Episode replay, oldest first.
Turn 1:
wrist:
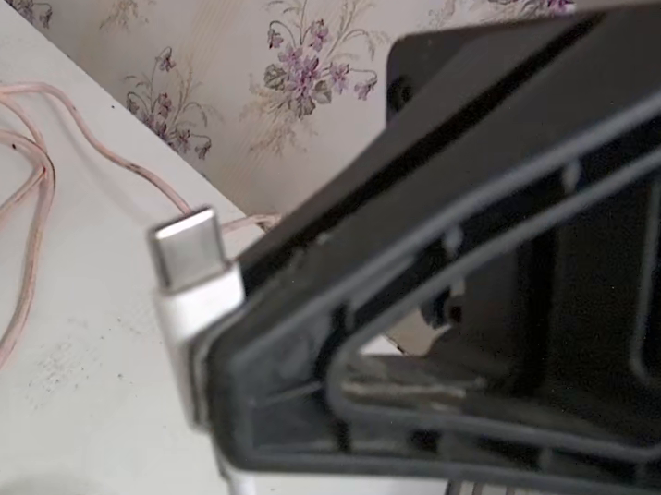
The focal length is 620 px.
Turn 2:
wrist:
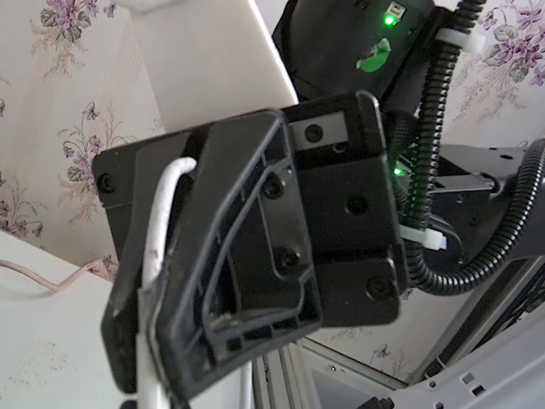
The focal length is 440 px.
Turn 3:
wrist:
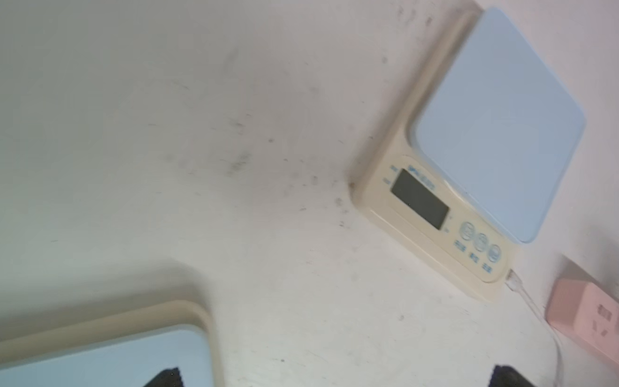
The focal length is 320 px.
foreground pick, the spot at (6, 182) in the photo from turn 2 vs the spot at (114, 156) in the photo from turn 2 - the spot at (114, 156) in the photo from turn 2
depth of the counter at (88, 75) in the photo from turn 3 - 18.7 cm
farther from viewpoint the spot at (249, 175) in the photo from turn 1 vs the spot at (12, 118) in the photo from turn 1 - the spot at (249, 175) in the photo from turn 1
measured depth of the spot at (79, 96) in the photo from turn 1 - 56.7 cm
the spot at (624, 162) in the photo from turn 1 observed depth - 8.5 cm
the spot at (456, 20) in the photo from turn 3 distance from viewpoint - 25.5 cm
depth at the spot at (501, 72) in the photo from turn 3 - 22.2 cm
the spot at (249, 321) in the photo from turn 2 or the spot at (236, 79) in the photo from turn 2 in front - the spot at (249, 321) in the photo from turn 2
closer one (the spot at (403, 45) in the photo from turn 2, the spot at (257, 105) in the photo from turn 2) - the spot at (257, 105) in the photo from turn 2
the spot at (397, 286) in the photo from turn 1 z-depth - 7.8 cm
